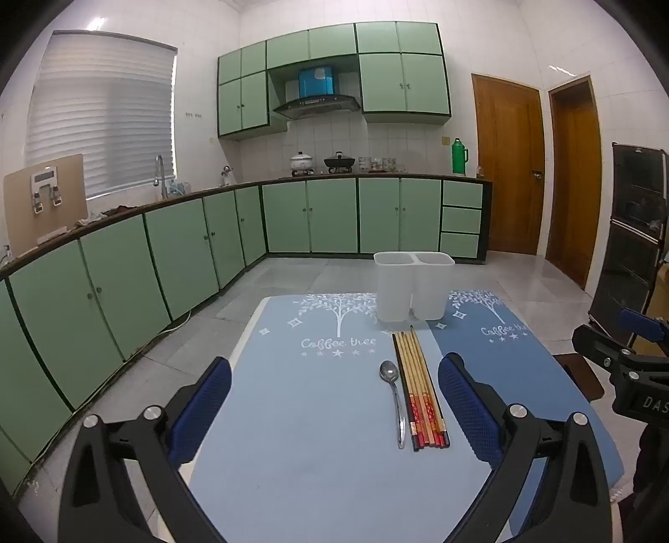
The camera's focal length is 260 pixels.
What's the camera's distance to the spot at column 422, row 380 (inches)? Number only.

13

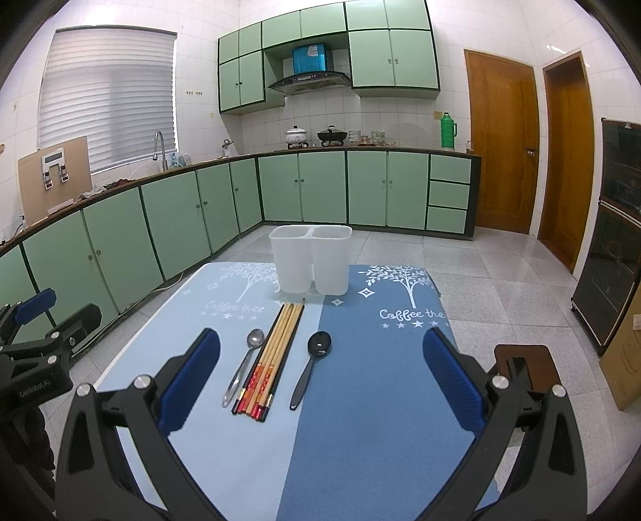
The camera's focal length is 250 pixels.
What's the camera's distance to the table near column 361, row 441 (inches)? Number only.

9

